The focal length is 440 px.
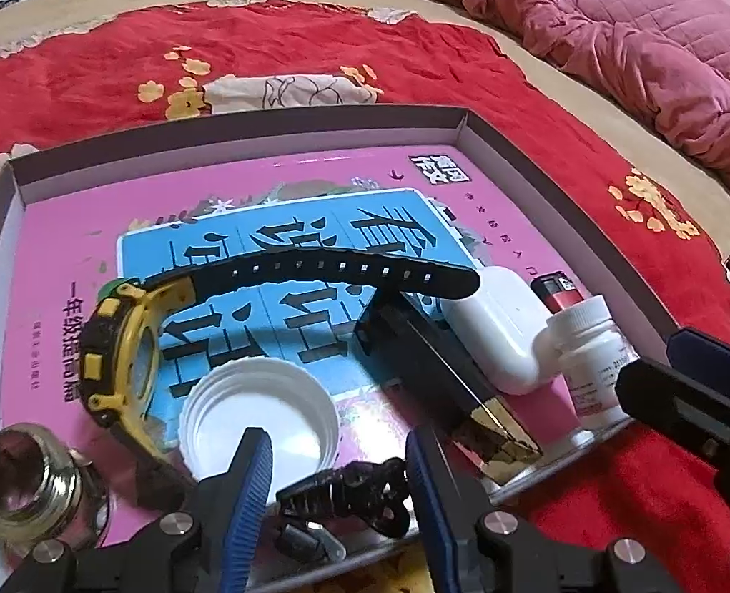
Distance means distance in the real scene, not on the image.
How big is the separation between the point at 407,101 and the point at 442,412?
312 millimetres

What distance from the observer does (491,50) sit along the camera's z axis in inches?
21.58

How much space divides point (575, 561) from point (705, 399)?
0.204ft

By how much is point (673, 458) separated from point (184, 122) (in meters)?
0.311

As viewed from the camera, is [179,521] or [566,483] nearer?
[179,521]

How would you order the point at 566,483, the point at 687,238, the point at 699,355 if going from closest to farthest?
1. the point at 699,355
2. the point at 566,483
3. the point at 687,238

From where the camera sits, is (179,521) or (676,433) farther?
(676,433)

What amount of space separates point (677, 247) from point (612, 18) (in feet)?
2.125

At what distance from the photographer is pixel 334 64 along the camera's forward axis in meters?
0.365

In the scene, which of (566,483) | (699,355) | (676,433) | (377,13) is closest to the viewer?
(676,433)

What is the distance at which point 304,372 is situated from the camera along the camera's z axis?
5.44 inches

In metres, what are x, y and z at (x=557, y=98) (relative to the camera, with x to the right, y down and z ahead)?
(0.264, -0.273, 0.517)

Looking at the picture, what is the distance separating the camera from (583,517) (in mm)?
144

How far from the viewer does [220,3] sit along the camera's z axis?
496 mm

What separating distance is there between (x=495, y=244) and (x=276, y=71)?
24.7cm

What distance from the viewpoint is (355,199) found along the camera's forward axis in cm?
23.3

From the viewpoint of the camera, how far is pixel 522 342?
0.525 ft

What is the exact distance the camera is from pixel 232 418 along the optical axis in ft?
0.426

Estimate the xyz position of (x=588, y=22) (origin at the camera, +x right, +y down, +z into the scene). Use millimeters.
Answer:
(417, -512, 620)

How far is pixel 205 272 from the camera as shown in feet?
0.453

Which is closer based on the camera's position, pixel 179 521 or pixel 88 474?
pixel 179 521

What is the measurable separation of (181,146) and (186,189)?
2.9cm

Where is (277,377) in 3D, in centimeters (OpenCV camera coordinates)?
(-2.8, 2.6, 13.9)
